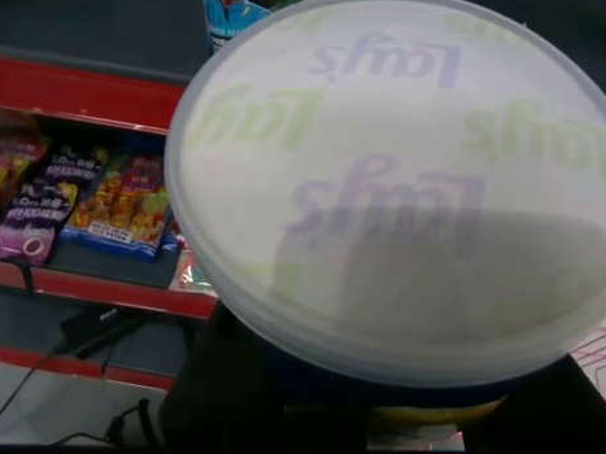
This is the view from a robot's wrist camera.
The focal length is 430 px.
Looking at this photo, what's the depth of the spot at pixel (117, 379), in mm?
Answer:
1026 mm.
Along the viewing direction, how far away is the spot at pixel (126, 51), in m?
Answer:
0.380 m.
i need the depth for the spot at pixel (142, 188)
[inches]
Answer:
29.8 in.
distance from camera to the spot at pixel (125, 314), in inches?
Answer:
40.6 in.
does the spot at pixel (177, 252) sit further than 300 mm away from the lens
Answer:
Yep.
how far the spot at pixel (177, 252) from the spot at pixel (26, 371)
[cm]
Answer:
61.7 cm.
